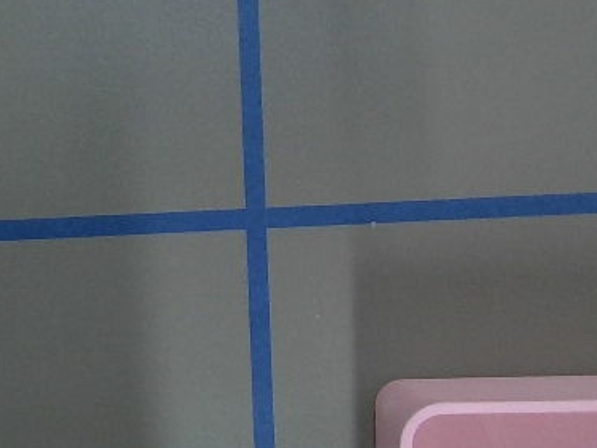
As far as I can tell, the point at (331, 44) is 0.368 meters from the camera.
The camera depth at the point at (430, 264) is 0.367 meters.
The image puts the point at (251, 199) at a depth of 0.362 meters.
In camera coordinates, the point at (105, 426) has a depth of 0.352 meters.
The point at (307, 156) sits 0.365 meters from the camera.
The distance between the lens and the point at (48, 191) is 0.355 meters.
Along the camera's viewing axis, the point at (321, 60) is 0.368 meters out.
